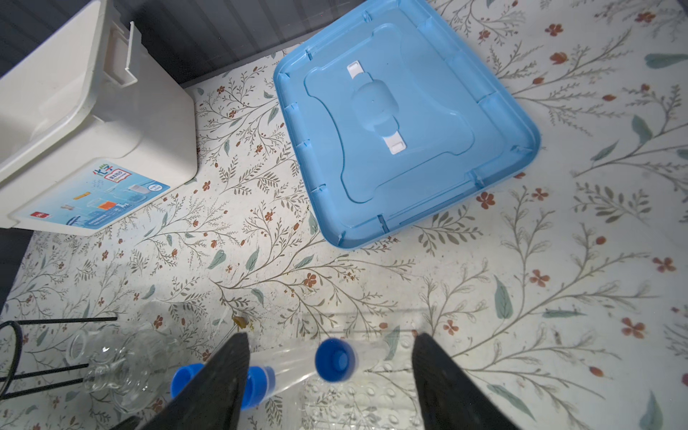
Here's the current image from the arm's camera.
* **the blue lid at (409, 129) L/R of the fingertips:** right
* **tool-frame planar fingertip move to the test tube at (342, 356) (centimeters):** 0.6 right; 1.8 down
* **the blue label at (104, 191) offset left or right of the fingertips (centimeters):** 34.0 left
